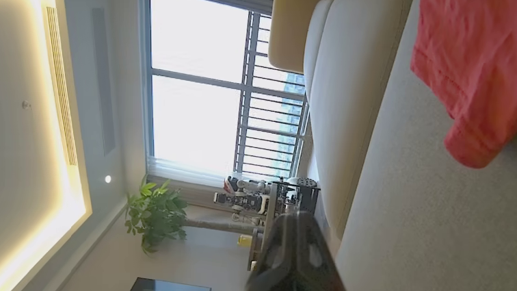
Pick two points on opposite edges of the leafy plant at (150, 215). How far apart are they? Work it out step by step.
Physical size ≈ 63.5 cm
Edge pixels: (126, 215), (185, 217)
Size in the image = √((185 - 126)² + (217 - 215)²) = 59 px
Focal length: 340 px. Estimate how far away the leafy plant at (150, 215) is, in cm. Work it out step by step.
Distance from the camera = focal length × physical size / size in the image = 340 × 63.5 / 59 = 365.9 cm
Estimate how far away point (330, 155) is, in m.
0.815
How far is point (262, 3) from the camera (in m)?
3.453
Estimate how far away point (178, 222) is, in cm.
391.6
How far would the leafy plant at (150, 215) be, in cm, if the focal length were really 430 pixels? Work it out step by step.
Distance from the camera = focal length × physical size / size in the image = 430 × 63.5 / 59 = 462.8 cm
